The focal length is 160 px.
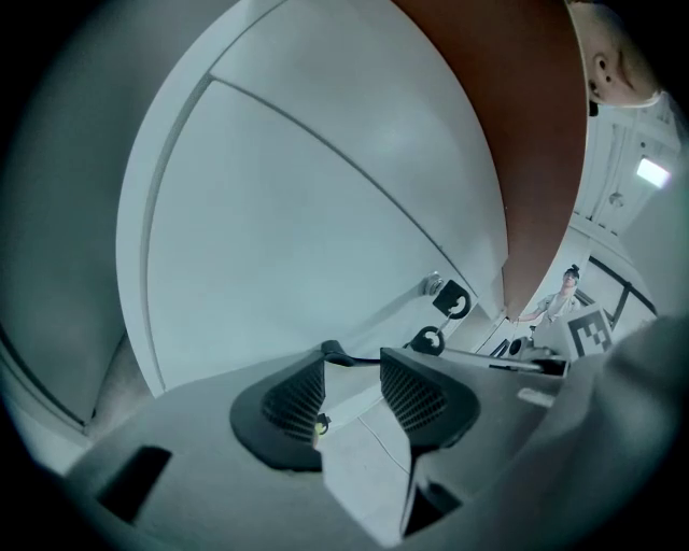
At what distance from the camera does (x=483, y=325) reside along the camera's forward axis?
52.5 cm

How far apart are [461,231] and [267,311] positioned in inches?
5.13

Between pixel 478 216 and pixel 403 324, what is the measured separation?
10.5cm

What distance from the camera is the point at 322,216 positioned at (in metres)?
0.061

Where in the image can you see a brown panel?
(528, 129)

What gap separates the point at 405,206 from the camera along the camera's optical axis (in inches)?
2.87

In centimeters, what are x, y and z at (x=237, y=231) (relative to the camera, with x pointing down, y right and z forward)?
(-1.5, -4.0, 5.0)

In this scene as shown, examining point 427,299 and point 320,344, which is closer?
point 320,344

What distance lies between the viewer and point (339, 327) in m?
0.100

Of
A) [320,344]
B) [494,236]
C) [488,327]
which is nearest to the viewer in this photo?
[320,344]

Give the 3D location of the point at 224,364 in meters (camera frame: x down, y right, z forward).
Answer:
(0.055, -0.076, 0.077)

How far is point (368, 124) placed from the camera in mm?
47

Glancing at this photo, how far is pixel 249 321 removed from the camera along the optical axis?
7.0cm

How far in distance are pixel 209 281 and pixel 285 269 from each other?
32 mm

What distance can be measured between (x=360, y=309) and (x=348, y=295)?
0.016 metres

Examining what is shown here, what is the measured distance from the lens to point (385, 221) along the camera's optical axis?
0.074 m

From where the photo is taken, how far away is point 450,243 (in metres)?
0.102

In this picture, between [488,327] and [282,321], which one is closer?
[282,321]
